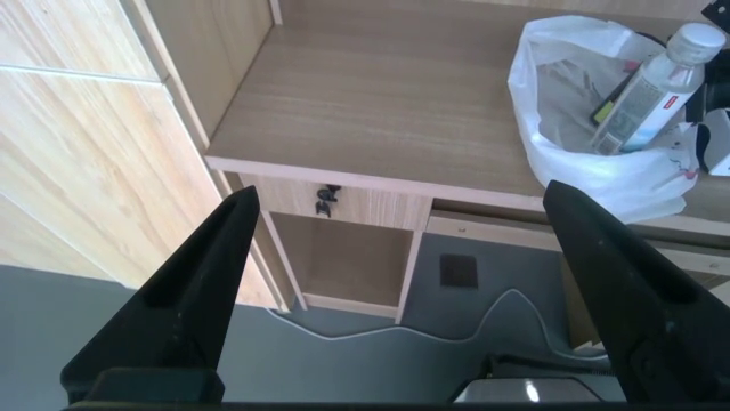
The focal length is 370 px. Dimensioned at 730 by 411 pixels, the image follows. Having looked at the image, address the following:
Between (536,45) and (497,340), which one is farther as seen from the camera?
(497,340)

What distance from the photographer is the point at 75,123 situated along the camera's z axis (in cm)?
49.9

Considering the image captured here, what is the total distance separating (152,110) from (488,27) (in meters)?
0.577

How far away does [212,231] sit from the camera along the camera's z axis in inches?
4.15

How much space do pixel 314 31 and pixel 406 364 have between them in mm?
832

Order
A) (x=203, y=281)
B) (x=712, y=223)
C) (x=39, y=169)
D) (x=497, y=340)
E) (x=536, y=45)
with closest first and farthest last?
(x=203, y=281), (x=712, y=223), (x=536, y=45), (x=39, y=169), (x=497, y=340)

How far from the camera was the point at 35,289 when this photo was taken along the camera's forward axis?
1.123m

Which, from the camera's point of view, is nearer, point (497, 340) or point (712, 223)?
point (712, 223)

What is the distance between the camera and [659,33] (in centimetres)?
67.6

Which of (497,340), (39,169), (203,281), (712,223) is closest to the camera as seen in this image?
(203,281)

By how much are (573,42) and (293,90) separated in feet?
1.298

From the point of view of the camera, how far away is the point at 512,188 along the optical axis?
1.558 ft

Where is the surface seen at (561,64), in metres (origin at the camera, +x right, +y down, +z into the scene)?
(0.297, -0.224, 0.561)

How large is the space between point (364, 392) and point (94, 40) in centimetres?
91.6

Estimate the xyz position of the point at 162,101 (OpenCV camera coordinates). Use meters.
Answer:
(-0.234, -0.132, 0.437)

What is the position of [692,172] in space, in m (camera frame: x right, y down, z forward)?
(0.382, -0.048, 0.434)

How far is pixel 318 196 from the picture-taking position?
52.6 centimetres

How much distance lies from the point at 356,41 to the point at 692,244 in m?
0.610

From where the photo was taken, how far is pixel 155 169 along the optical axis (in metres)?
0.554

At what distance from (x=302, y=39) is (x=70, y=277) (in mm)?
1054

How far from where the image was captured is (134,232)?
2.435ft

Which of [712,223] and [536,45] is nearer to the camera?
[712,223]

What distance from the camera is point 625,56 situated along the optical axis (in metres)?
0.476
